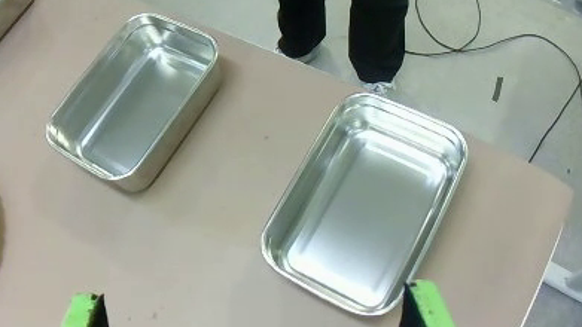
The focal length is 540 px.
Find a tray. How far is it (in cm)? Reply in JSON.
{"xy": [350, 231], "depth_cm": 49.0}
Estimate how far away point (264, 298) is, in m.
0.479
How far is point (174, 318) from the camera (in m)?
0.489
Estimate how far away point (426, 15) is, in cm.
163.0
